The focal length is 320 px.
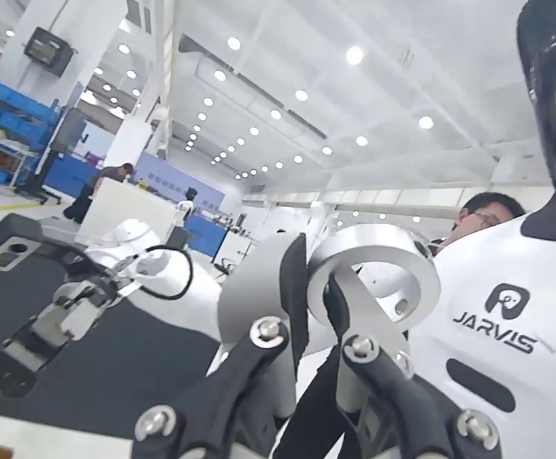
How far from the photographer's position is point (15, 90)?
4791mm

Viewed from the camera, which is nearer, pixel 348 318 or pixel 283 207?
pixel 348 318

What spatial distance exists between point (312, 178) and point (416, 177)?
2.694 meters

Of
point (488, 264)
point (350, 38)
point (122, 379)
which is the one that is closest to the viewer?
point (488, 264)

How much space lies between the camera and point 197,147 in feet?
26.169

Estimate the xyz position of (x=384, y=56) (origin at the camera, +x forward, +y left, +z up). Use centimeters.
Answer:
(542.0, -178.4, 290.6)

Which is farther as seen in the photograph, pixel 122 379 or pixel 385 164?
pixel 385 164

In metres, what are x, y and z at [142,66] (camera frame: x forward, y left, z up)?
(7.403, 2.898, 3.467)

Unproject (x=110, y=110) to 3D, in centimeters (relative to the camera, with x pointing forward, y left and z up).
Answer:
(740.3, 357.6, 252.9)

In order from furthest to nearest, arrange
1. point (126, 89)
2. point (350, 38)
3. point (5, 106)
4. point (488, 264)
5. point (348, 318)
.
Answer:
1. point (126, 89)
2. point (350, 38)
3. point (5, 106)
4. point (488, 264)
5. point (348, 318)

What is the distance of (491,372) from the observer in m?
0.232

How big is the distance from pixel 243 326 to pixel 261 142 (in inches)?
331.41

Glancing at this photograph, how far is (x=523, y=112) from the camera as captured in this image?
201.22 inches

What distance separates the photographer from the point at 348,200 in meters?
8.219

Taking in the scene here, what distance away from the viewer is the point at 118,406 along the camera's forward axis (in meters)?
1.117

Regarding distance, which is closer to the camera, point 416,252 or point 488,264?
point 416,252

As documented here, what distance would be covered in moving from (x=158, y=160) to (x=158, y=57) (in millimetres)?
2024

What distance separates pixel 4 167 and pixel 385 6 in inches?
241.36

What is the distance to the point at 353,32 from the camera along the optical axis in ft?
17.335

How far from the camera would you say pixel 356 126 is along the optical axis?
7277mm

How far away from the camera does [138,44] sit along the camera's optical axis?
683.2 cm

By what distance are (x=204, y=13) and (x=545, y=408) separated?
748.3 centimetres

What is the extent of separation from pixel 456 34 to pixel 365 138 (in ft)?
9.976
